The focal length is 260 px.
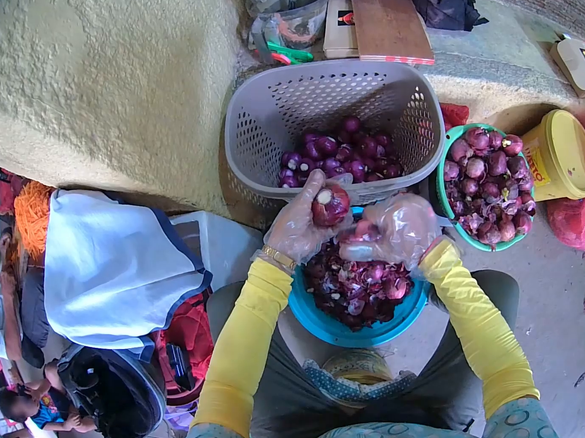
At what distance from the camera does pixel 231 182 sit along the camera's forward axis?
0.67m

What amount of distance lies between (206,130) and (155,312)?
37.8 cm

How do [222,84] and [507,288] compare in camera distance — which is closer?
[507,288]

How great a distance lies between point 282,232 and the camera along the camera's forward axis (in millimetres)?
351

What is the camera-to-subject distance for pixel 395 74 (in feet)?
1.68

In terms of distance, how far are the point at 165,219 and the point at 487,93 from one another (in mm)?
844

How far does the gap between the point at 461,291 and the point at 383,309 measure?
0.43m

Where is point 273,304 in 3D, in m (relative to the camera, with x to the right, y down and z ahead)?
(-0.028, 0.117, 0.349)

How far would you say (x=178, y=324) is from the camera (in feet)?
1.57

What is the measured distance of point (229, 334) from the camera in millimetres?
325

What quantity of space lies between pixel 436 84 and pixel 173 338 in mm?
874

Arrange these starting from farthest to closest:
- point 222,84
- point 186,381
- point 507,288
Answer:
point 222,84 → point 186,381 → point 507,288

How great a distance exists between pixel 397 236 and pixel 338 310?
1.605ft

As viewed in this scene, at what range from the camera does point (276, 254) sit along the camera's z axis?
0.35 meters

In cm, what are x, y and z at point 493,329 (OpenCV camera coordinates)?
(25.6, 14.6, 24.2)

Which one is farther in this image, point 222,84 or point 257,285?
point 222,84

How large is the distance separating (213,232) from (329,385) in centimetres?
39.7

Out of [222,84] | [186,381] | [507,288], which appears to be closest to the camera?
[507,288]

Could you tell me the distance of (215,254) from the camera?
539 mm

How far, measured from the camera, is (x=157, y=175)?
15.15 inches

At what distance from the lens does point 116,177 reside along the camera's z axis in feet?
1.03

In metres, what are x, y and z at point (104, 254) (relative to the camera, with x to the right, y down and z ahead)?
(-0.289, 0.053, 0.323)
